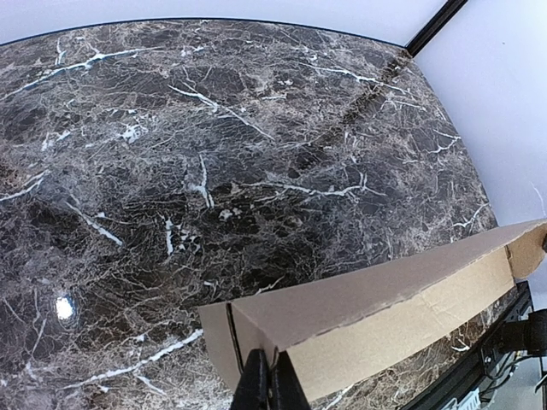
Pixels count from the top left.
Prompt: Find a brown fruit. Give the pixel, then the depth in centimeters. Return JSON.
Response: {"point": null, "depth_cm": null}

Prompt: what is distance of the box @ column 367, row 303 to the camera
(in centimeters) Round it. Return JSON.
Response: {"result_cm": 10}

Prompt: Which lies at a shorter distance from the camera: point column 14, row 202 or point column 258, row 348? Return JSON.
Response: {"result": "point column 258, row 348"}

